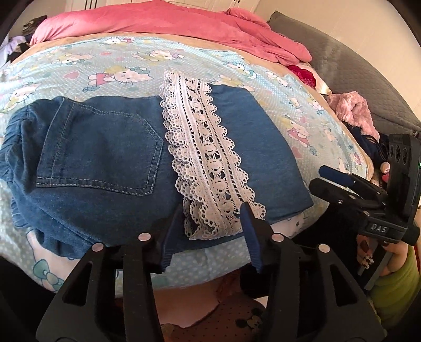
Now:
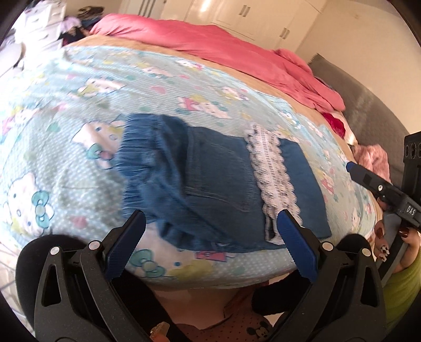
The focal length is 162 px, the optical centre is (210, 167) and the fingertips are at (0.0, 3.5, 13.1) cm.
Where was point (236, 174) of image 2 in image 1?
[133, 142]
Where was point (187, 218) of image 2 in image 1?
[44, 219]
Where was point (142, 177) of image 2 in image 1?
[9, 178]
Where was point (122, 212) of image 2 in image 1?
[13, 220]
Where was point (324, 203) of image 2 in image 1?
[295, 159]
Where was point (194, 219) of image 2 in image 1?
[51, 219]
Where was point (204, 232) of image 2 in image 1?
[67, 236]
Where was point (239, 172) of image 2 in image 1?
[138, 139]
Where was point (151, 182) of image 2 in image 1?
[13, 181]
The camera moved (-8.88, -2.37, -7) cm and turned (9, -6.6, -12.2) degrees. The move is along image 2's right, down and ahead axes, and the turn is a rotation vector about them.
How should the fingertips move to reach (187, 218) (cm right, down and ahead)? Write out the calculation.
Same point in image 1: (44, 219)
Lens distortion: too large to triangulate
Estimated depth: about 13.8 cm
Right of the camera: about -2.0 cm
Down from the camera: about 4.5 cm
Offset = (right, down, depth) - fingertips = (-2.0, 4.5, 13.8) - (0.0, 3.5, 13.1) = (-2.0, 1.0, 0.7) cm
Between the fingers? maybe
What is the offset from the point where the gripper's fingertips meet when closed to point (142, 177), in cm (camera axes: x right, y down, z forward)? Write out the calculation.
Same point in image 1: (9, 178)
Lens distortion: too large to triangulate
Estimated depth: about 13.5 cm
Right of the camera: about -6.0 cm
Down from the camera: about 0.9 cm
Offset = (right, down, depth) - fingertips = (-6.0, 0.9, 13.5) - (0.0, 3.5, 13.1) = (-6.0, -2.6, 0.4) cm
Between the fingers? no
